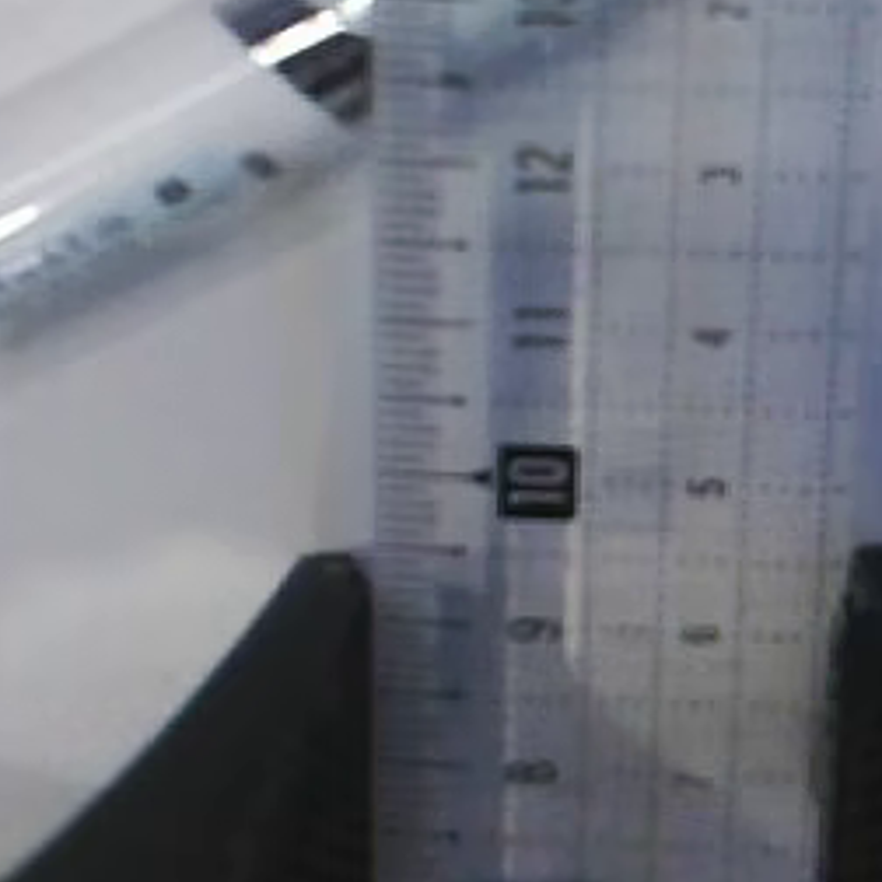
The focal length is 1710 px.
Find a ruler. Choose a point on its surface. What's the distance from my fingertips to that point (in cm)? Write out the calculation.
Where the fingertips would meet: pixel (592, 602), depth ≈ 12.1 cm
Ruler: pixel (621, 211), depth ≈ 10.7 cm
Ahead = object depth - fingertip depth = 10.7 - 12.1 = -1.4 cm
Right of the fingertips ≈ 0.2 cm
Down from the fingertips ≈ -2.7 cm
Straight-line distance = √(ahead² + right² + down²) = √((-1.4)² + 0.2² + (-2.7)²) = 3.0 cm
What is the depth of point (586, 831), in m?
0.116
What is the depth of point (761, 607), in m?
0.114
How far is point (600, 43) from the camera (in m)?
0.104
